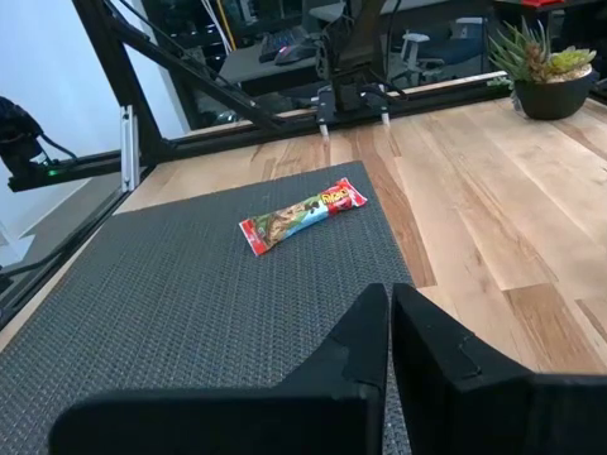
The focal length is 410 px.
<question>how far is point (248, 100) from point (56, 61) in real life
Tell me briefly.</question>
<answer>~3063 mm</answer>
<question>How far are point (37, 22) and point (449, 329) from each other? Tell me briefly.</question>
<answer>Around 3748 mm.</answer>
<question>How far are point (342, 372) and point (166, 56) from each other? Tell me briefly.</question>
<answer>Close to 730 mm.</answer>
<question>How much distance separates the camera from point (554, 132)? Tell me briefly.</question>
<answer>Close to 507 mm.</answer>
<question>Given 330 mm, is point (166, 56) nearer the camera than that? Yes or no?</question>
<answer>no</answer>
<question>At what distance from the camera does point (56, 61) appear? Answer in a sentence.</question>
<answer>Point (56, 61) sits about 3117 mm away.</answer>
